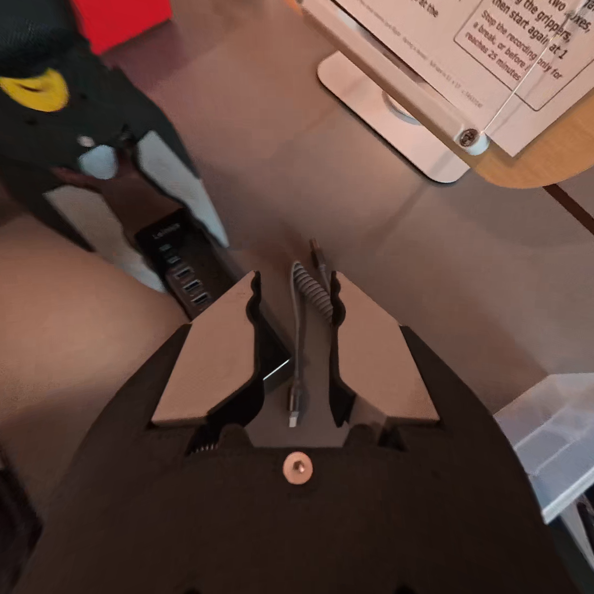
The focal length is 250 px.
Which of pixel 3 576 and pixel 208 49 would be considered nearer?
pixel 3 576

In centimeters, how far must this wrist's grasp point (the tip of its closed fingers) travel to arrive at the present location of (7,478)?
26.7

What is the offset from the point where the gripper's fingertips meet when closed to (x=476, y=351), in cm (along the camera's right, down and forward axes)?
(17.8, 6.8, 9.4)

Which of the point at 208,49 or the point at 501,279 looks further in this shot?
the point at 208,49

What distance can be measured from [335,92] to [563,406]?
390 mm

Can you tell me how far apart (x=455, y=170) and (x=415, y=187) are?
0.191 ft

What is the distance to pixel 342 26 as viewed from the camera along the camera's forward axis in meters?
0.20

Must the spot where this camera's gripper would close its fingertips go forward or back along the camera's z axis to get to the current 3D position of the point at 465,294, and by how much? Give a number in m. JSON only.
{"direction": "forward", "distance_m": 0.108}

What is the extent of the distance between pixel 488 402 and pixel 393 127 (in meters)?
0.32

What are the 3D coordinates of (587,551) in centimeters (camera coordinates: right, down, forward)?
(22.9, 20.1, 19.6)

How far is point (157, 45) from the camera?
0.30 metres

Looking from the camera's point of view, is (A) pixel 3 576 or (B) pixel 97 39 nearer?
(A) pixel 3 576

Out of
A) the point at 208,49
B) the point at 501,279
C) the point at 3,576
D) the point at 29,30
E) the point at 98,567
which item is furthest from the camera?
the point at 208,49

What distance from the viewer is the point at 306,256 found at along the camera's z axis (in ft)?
0.83

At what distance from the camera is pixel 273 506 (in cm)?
4.5

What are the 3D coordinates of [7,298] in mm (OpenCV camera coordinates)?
(-245, 1, 211)

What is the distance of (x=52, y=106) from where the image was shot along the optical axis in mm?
136

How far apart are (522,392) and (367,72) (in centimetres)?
33.2

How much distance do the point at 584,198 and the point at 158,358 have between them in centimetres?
48.8

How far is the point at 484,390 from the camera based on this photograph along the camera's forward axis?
23.8cm

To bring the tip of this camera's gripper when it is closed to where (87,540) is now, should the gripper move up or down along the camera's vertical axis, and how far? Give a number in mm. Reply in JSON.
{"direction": "down", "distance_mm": 56}

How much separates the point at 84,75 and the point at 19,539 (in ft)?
1.04

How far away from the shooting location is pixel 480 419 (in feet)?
0.21

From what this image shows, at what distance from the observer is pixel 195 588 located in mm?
37

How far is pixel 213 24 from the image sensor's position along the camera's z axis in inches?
12.51

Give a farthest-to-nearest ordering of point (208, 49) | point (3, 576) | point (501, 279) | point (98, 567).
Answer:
point (208, 49) > point (501, 279) > point (3, 576) > point (98, 567)

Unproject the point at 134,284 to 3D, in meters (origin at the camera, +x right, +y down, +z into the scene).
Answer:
(-0.147, -0.012, 0.226)
